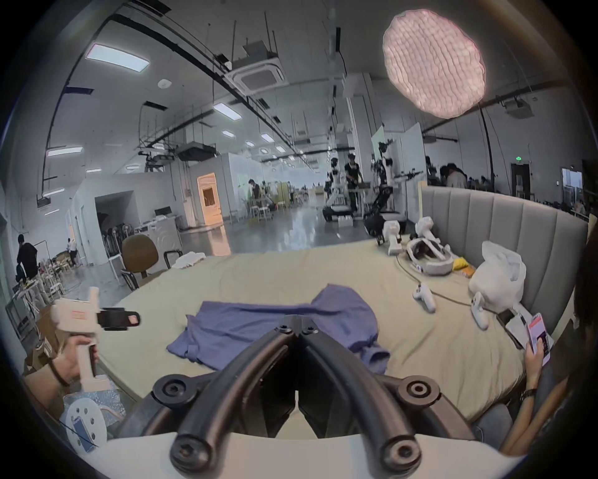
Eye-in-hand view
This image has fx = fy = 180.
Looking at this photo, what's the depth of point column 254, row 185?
722.8 cm
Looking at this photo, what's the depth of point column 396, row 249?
88.1 cm
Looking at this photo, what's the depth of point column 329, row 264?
93.8 cm
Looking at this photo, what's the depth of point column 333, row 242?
283.4 cm
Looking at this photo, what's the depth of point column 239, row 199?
721.2 cm
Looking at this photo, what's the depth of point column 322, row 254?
108.7 cm
